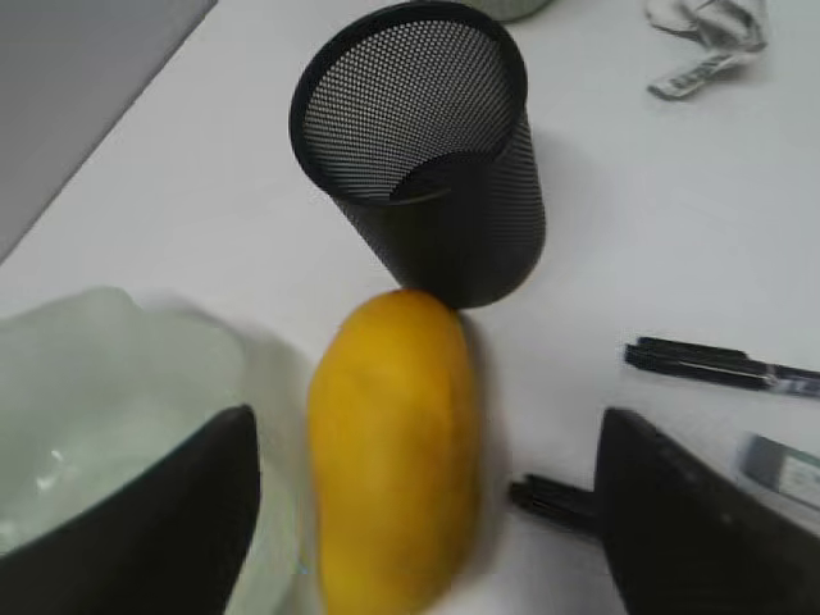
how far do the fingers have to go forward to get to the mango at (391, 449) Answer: About 7.6 cm.
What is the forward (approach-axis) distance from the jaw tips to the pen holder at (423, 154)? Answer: About 19.6 cm.
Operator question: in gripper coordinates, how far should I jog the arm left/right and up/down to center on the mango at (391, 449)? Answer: 0.9 cm left / 5.0 cm down.
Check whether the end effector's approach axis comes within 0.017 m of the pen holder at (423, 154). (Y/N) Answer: N.
